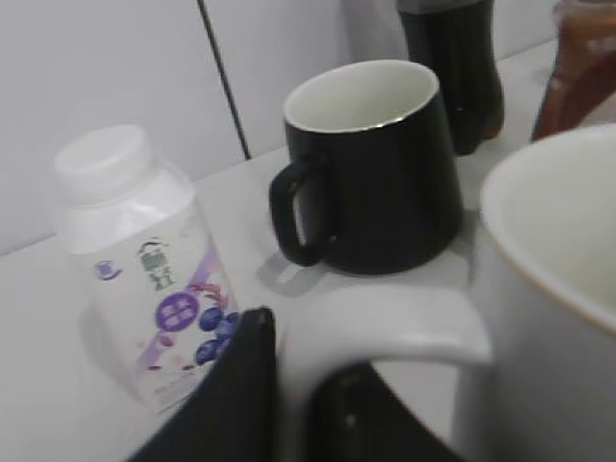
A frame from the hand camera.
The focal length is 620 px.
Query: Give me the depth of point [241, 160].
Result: About 0.464 m
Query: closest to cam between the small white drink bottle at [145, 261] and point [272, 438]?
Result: Point [272, 438]
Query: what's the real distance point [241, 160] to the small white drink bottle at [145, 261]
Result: About 0.227 m
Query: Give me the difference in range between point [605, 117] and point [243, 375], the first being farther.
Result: About 0.137 m
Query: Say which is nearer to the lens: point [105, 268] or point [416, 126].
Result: Point [105, 268]
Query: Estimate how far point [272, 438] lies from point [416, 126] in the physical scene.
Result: About 0.221 m
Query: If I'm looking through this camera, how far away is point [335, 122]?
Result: About 0.343 m
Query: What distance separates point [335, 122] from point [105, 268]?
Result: About 0.159 m
